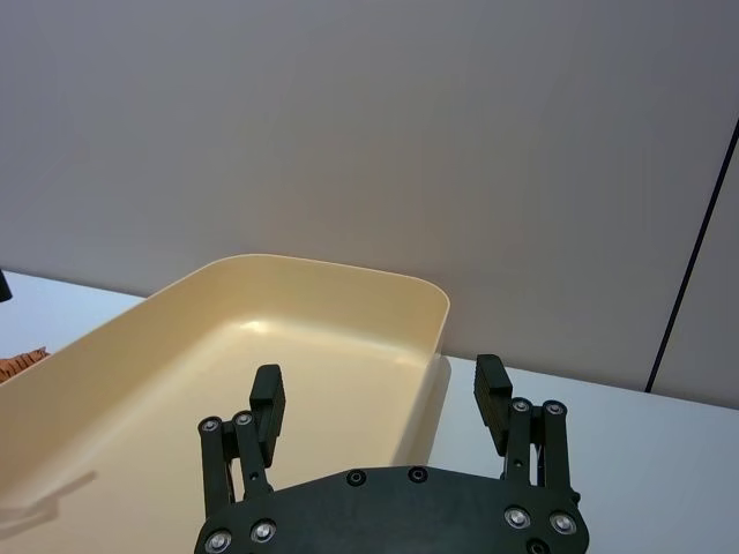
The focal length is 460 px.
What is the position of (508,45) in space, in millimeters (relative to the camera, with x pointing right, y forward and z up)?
(103, 329, 169)

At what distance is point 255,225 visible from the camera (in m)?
0.473

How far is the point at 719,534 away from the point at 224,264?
0.440 metres

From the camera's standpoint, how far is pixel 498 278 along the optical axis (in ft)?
1.361

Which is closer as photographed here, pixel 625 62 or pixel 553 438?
pixel 553 438

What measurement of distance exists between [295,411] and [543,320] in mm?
238

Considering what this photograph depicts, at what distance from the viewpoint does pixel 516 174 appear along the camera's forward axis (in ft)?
1.211

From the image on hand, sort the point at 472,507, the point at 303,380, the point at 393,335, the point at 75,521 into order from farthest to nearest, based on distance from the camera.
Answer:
the point at 393,335, the point at 303,380, the point at 75,521, the point at 472,507

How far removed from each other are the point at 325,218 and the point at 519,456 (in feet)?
1.114

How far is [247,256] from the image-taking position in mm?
467

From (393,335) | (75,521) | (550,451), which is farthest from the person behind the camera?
(393,335)

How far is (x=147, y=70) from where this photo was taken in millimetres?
429

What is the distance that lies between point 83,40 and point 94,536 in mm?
431

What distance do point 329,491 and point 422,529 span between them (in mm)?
25

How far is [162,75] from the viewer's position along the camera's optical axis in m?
0.425

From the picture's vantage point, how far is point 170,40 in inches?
16.04

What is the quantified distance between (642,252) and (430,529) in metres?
0.345

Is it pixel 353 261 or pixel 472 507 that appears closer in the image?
pixel 472 507

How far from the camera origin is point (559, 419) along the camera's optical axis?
0.475ft

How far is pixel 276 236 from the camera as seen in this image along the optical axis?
47.2cm

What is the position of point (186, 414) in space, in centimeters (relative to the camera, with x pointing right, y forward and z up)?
(-15.1, 37.5, -11.4)

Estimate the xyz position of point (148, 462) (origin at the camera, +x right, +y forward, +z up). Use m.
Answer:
(-0.163, 0.334, -0.137)

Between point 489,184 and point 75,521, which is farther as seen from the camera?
point 489,184
